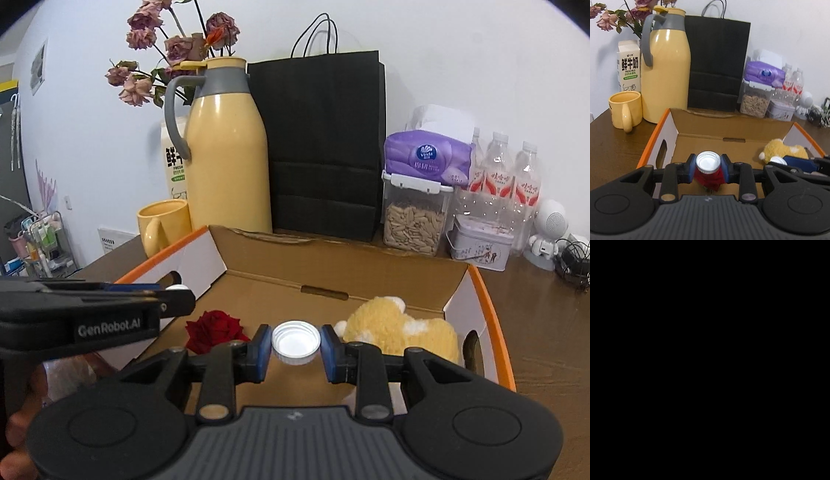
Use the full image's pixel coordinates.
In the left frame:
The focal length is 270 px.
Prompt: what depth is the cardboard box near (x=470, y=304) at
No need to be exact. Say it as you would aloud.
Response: Twenty-two centimetres.

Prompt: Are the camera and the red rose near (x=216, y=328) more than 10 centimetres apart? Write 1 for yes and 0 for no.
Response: 1

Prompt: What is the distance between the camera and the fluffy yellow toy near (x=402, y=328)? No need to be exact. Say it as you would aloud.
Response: Twenty centimetres.

